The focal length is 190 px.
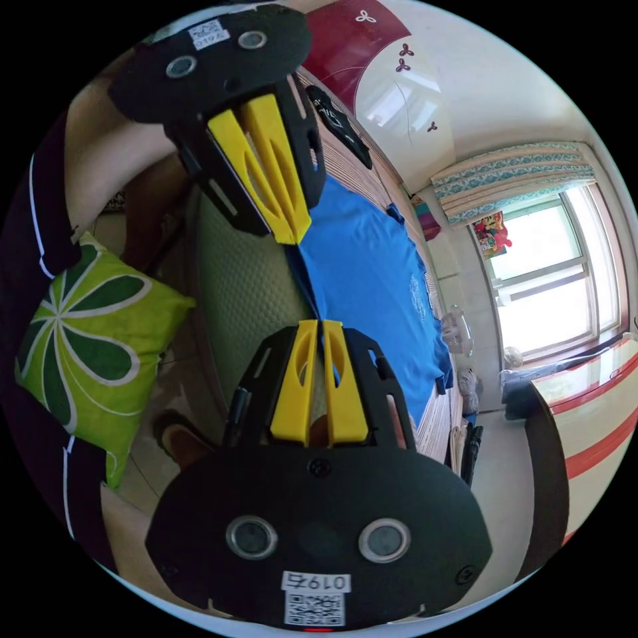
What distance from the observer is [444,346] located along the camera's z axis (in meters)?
0.897

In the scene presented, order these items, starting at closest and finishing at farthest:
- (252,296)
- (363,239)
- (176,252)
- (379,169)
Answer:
(252,296), (363,239), (176,252), (379,169)

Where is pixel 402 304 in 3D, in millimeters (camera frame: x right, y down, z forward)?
(266, -63, 583)

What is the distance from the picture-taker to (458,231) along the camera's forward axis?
2154 millimetres

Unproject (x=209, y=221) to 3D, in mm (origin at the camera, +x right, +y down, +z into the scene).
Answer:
(-228, -205, 303)

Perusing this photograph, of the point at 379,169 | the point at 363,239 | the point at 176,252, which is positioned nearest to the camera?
the point at 363,239

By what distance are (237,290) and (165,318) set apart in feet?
0.508

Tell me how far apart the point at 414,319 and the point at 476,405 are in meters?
2.659

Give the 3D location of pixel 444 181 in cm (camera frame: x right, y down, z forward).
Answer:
(180.7, -209.4, 191.8)

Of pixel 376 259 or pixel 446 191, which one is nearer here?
pixel 376 259

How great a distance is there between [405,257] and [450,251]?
2331mm

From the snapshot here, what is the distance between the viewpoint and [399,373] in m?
0.458

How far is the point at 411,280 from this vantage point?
740 millimetres

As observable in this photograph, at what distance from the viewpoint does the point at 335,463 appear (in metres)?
0.046

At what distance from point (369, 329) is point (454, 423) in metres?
1.780

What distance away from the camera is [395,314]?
0.517 m

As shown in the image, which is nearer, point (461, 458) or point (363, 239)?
point (363, 239)

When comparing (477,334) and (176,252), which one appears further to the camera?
(477,334)

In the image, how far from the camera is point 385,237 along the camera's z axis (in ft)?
1.974

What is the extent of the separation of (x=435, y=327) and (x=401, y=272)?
558 millimetres

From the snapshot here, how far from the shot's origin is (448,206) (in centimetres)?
199.0

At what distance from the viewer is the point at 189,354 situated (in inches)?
29.73

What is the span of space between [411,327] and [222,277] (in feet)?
1.898
